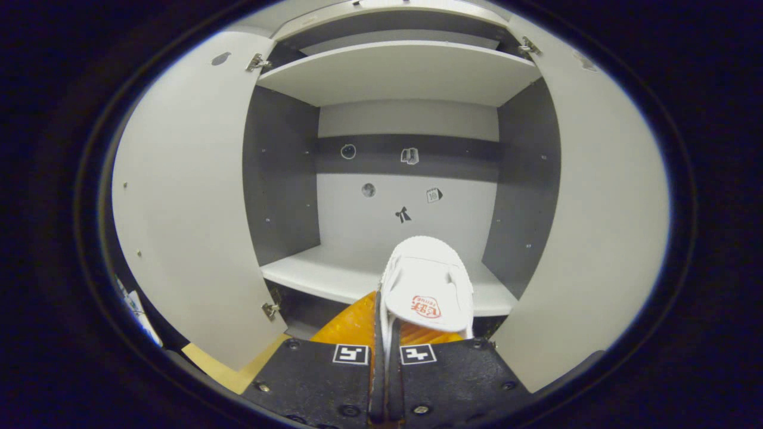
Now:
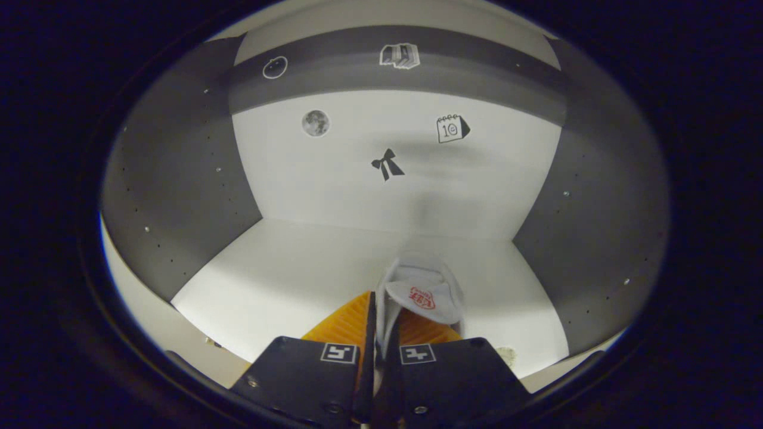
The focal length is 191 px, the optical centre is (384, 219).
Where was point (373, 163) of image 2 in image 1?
[396, 214]
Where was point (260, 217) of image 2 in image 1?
[320, 243]
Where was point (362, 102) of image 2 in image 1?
[392, 182]
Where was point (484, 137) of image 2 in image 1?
[451, 198]
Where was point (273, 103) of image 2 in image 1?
[345, 175]
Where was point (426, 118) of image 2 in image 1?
[421, 190]
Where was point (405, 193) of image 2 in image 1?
[412, 230]
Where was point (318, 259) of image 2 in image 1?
[362, 261]
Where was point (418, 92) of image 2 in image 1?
[418, 178]
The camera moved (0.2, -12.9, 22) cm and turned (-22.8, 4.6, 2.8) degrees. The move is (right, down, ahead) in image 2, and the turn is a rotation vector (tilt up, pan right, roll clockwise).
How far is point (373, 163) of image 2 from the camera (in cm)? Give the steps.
Match in image 1: (396, 214)
Lens distortion: too large to triangulate
Depth ≈ 24.5 cm
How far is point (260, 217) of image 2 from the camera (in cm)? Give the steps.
Match in image 1: (320, 243)
Lens distortion: too large to triangulate
Depth ≈ 32.9 cm
